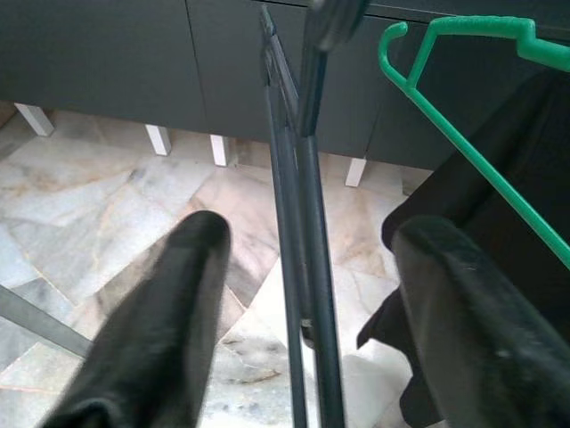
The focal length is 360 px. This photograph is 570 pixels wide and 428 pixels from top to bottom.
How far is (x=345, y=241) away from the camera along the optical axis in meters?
0.951

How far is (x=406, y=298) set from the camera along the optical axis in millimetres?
95

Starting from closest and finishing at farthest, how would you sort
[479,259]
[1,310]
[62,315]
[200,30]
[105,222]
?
[479,259] → [1,310] → [200,30] → [62,315] → [105,222]

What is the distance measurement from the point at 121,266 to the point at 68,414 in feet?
3.000

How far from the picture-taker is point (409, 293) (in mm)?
92

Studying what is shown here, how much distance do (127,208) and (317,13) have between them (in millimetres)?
1016

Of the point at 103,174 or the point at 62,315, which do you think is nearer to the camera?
the point at 62,315

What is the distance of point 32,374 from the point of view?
2.473ft

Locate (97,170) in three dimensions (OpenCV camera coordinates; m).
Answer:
(-0.563, -0.128, 1.064)

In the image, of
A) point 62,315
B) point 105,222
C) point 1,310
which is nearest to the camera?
point 1,310

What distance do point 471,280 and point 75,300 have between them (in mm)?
961

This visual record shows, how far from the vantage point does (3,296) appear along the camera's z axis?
0.300 meters

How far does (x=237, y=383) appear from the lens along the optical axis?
75.5 cm

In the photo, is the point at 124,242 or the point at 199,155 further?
the point at 199,155

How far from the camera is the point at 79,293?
85.5 centimetres

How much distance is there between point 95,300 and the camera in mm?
846

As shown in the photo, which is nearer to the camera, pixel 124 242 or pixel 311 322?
pixel 311 322

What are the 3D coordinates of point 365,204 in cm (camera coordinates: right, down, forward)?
(21.7, -2.7, 101.9)

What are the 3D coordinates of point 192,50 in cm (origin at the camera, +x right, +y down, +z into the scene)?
(-18.4, -31.5, 69.3)

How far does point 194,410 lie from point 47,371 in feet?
2.902

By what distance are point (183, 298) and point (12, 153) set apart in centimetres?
132.7

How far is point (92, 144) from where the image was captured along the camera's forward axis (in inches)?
44.20

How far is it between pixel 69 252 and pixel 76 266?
0.156 feet
